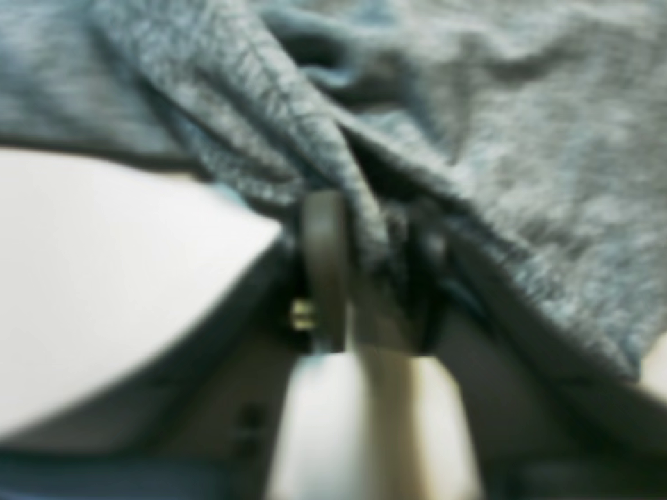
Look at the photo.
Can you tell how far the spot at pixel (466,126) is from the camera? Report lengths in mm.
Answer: 119 mm
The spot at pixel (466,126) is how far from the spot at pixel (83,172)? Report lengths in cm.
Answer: 12 cm
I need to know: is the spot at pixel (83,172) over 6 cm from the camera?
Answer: yes
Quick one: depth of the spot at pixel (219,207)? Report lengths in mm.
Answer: 126 mm
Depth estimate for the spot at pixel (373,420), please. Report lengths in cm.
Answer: 12 cm
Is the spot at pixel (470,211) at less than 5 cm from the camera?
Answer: no
